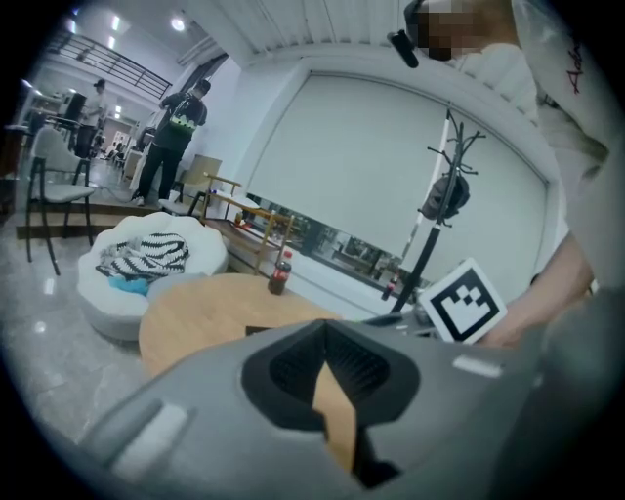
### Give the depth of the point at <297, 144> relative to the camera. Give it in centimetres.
134.3 cm.

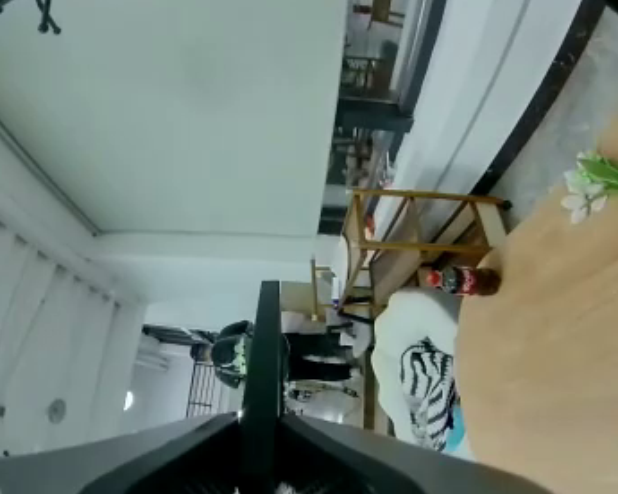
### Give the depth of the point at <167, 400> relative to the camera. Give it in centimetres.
587.5 cm.

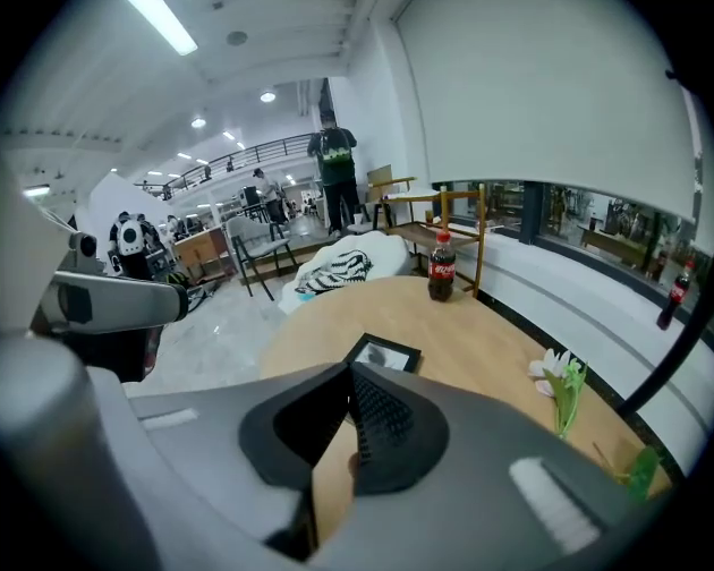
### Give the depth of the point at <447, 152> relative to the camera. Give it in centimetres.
103.6 cm.

